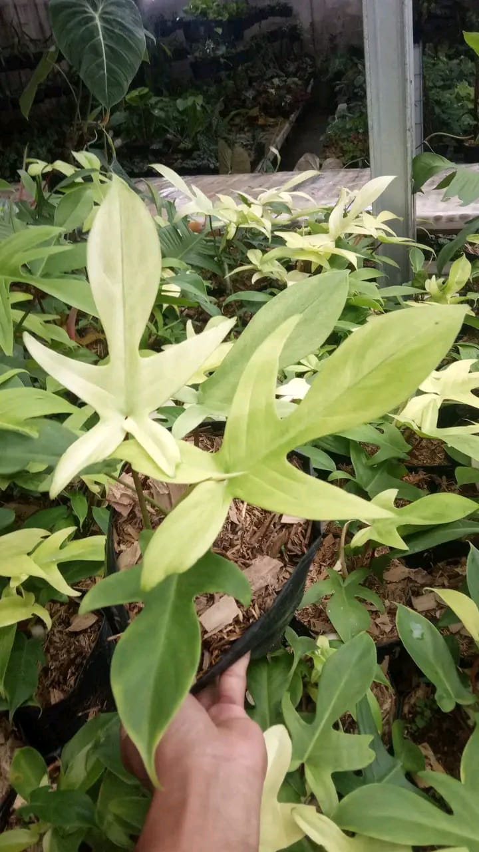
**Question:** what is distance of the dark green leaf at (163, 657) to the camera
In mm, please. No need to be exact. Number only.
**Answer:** 468

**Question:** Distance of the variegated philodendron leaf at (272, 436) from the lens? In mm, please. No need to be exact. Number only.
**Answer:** 514

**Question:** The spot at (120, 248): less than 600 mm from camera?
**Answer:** yes

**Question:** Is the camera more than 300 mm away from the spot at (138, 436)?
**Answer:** yes

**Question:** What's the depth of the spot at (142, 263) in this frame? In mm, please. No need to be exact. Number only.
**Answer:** 498

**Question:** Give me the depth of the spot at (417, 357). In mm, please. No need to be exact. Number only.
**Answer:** 462

